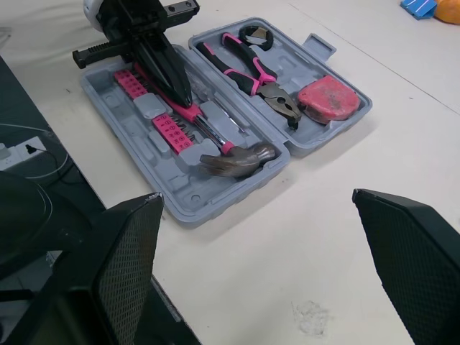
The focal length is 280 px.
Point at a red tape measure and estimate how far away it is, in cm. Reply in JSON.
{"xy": [327, 98], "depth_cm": 30.4}
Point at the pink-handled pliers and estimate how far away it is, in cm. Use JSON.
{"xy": [268, 76], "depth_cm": 31.3}
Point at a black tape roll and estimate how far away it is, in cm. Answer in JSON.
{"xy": [254, 32], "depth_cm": 37.9}
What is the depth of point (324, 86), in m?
0.317
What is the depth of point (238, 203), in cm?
24.9
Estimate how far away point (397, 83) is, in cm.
38.0
